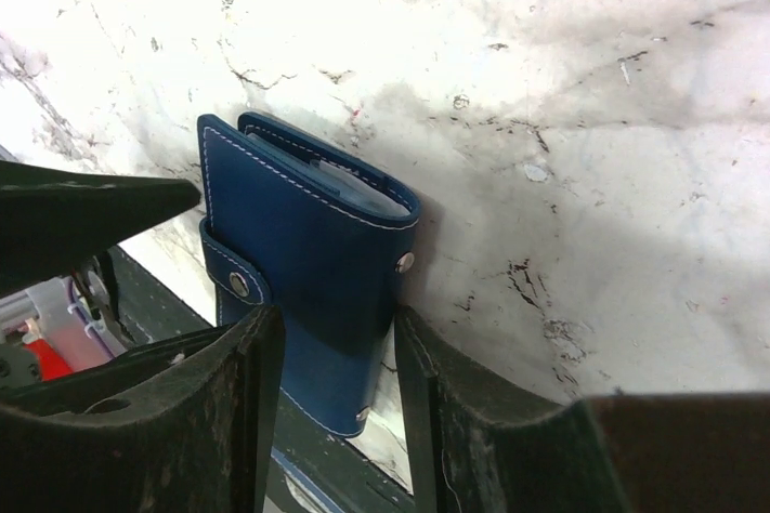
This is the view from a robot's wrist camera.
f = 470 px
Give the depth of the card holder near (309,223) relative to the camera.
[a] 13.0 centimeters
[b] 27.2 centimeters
a

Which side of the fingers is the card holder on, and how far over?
left by 0.7 centimeters

